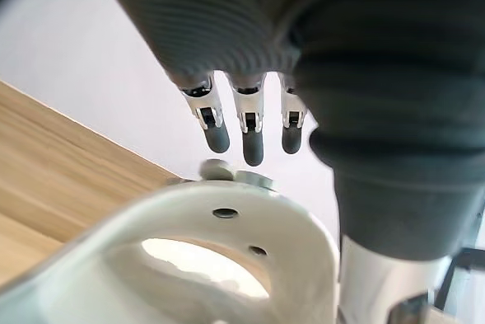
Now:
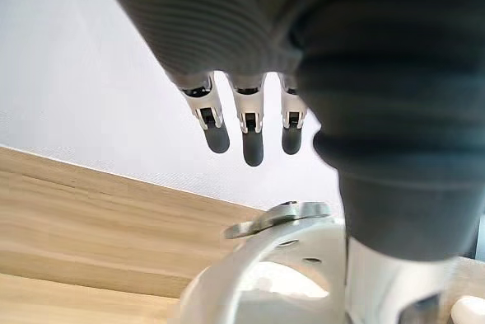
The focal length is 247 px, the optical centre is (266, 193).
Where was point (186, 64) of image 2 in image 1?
on the gripper
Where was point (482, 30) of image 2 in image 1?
on the gripper
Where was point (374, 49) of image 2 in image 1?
on the gripper
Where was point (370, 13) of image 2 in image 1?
on the gripper
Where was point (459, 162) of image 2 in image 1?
on the gripper
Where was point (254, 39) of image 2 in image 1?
on the gripper
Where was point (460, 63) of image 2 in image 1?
on the gripper
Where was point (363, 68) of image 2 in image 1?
on the gripper
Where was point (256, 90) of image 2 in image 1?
on the gripper
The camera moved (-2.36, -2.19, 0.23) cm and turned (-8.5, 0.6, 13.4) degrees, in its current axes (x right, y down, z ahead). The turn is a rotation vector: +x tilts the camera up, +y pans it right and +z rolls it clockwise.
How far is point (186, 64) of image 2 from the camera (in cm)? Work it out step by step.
Match in image 1: it moves with the camera, so can't triangulate
Depth by eye ≈ 6.5 cm
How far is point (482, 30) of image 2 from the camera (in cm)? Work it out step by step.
Match in image 1: it moves with the camera, so can't triangulate
Depth by eye ≈ 3.4 cm
